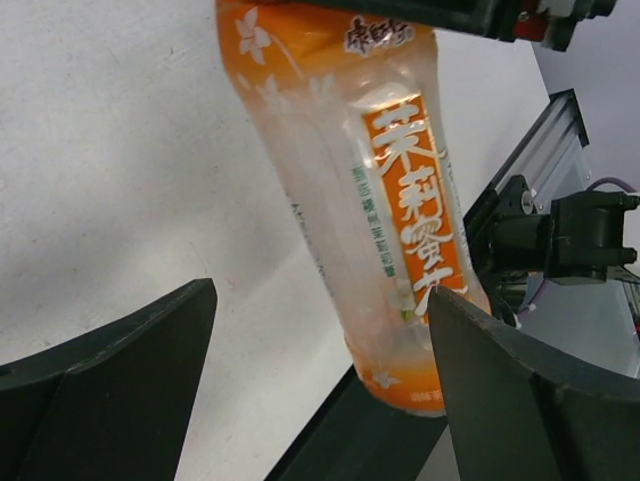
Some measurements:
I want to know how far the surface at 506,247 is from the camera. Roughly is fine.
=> roughly 469 mm
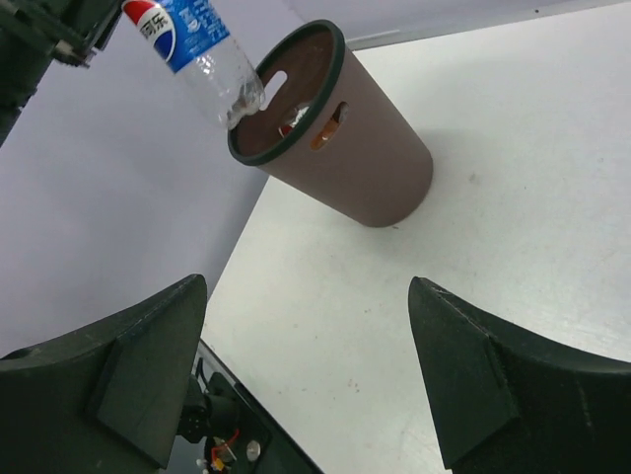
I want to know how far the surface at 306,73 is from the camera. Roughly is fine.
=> roughly 544 mm
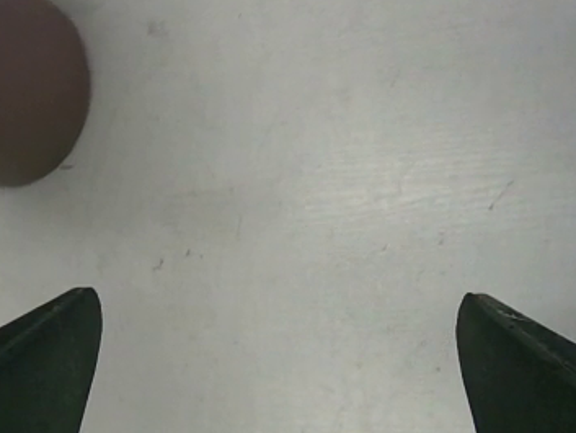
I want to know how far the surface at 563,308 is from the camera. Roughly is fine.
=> roughly 373 mm
